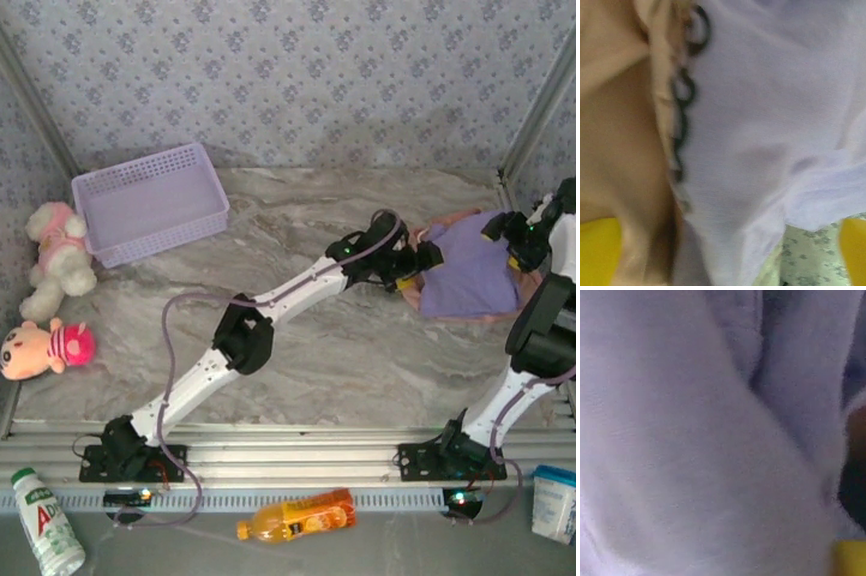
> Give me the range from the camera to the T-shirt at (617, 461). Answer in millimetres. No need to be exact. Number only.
82
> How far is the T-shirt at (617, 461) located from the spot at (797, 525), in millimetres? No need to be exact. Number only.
33
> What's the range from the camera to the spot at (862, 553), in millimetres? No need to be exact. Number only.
89
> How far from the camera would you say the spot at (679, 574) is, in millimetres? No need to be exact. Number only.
84
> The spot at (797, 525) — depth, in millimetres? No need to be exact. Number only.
85
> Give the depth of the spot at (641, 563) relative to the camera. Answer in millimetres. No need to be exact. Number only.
87
